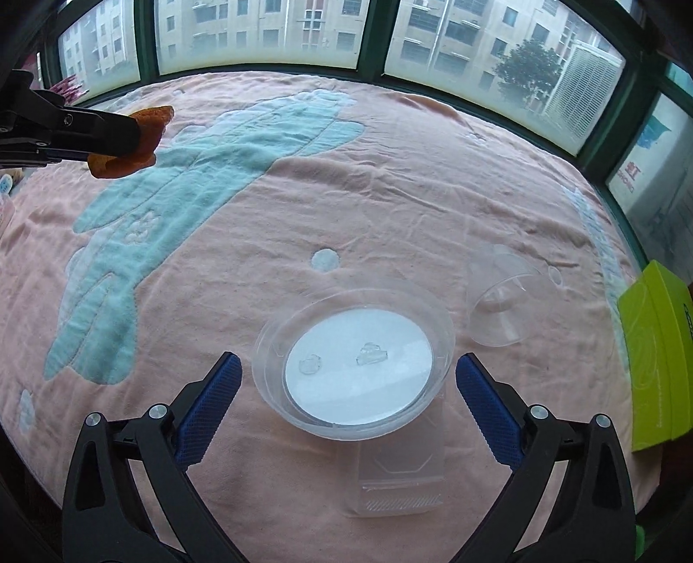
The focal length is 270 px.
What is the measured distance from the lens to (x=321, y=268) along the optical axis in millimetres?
180

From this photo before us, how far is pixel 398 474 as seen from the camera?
113mm

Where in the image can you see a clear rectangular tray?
[399,481]

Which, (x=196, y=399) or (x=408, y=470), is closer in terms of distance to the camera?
(x=196, y=399)

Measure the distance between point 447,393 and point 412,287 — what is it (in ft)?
0.25

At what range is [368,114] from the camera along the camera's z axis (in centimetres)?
33.8

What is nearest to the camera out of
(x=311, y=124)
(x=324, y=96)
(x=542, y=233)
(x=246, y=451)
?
(x=246, y=451)

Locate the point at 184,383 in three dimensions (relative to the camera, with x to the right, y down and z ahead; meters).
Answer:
(-0.094, 0.059, 0.123)

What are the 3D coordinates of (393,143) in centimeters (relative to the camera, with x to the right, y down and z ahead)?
(5.4, -16.7, 29.3)

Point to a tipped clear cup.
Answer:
(505,303)

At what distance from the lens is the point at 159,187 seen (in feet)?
0.68

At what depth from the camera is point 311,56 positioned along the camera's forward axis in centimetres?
43.0

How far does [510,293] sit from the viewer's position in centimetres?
19.1

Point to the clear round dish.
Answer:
[353,362]

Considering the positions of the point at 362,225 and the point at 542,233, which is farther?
the point at 542,233

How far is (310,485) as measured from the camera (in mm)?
105

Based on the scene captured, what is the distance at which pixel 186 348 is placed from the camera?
135 millimetres

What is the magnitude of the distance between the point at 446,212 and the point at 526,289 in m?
0.10

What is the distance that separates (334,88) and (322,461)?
52.1 centimetres

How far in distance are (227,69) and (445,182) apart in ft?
1.90
